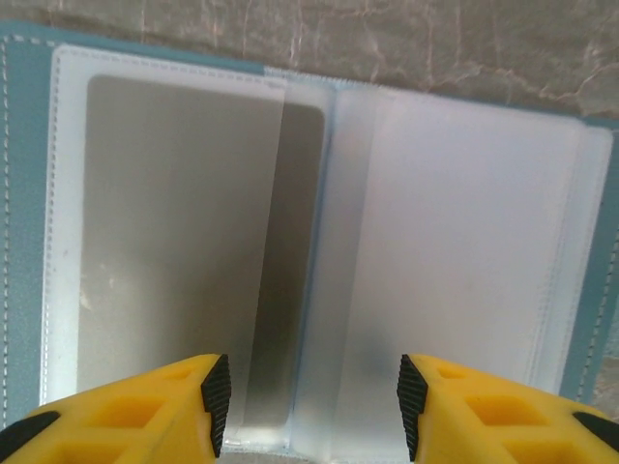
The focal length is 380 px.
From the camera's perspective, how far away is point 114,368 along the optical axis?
0.317ft

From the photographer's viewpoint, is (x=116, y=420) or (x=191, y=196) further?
(x=191, y=196)

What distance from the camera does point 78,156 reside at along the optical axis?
91 mm

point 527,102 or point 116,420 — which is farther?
point 527,102

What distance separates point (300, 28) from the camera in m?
0.093

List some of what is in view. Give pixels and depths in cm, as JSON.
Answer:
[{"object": "opened card holder", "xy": [329, 243], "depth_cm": 9.8}]

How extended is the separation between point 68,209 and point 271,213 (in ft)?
0.164

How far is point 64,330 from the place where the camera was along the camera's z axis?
9.5 cm

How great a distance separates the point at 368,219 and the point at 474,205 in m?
0.028

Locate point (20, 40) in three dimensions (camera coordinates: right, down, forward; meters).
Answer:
(-0.070, -0.045, 0.090)

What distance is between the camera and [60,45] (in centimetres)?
9.1

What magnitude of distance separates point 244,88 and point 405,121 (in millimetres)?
41

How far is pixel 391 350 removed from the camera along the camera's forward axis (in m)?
0.104

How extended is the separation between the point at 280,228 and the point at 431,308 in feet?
0.152

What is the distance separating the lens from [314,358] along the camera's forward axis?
0.105 metres

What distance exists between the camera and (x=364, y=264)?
3.89 inches

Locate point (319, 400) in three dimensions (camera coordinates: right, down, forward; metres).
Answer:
(0.002, 0.049, 0.107)
